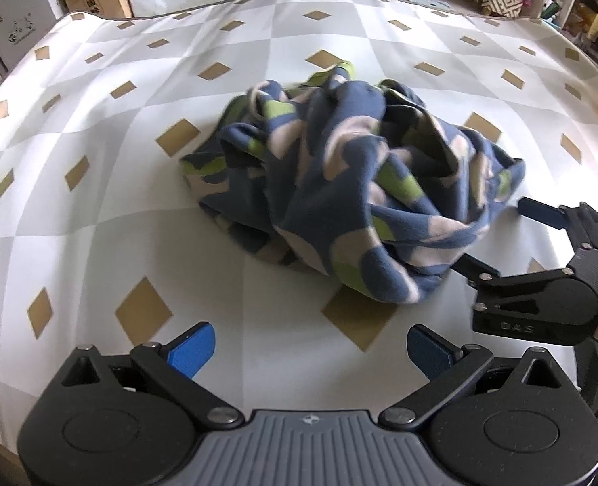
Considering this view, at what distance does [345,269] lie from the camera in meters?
0.17

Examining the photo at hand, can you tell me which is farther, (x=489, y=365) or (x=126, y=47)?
(x=126, y=47)

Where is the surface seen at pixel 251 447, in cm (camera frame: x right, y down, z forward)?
(-1.0, 4.0, 4.9)

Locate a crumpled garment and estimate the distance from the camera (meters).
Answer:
(349, 177), 0.151 meters

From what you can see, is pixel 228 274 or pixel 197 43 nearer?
pixel 228 274

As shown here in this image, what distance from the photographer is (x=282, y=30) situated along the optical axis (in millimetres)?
453

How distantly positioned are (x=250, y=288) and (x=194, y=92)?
310 millimetres

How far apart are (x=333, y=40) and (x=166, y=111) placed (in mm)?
302

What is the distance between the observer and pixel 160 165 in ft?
0.92

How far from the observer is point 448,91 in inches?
13.35

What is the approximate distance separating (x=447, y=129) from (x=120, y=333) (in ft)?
0.98

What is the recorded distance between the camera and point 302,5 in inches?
19.78

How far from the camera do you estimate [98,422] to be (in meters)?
0.05

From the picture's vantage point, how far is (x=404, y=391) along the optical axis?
0.599ft

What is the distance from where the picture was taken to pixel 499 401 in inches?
2.16

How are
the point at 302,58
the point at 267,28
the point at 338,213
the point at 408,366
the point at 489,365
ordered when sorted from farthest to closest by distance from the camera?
the point at 267,28
the point at 302,58
the point at 408,366
the point at 338,213
the point at 489,365

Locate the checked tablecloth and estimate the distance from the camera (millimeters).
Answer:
(106, 226), 259 millimeters

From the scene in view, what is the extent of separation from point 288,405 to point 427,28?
0.74 m

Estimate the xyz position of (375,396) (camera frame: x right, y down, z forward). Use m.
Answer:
(0.052, 0.105, 0.183)
